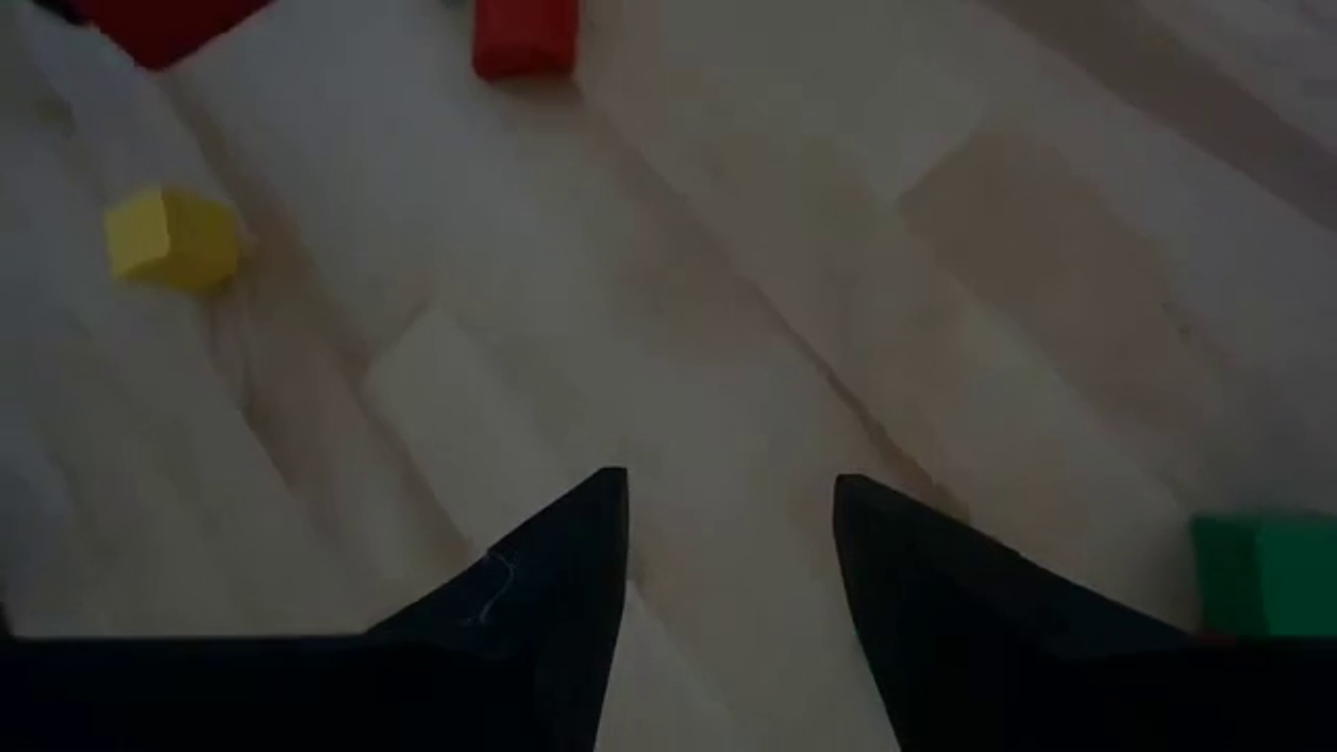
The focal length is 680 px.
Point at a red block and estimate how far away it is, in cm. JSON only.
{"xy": [523, 38], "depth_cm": 23.6}
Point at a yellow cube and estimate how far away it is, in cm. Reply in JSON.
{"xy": [172, 237], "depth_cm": 25.6}
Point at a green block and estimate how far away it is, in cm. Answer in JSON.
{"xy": [1260, 575], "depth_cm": 15.4}
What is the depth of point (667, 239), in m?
0.233
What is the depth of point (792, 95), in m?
0.227
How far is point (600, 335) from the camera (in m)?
0.236
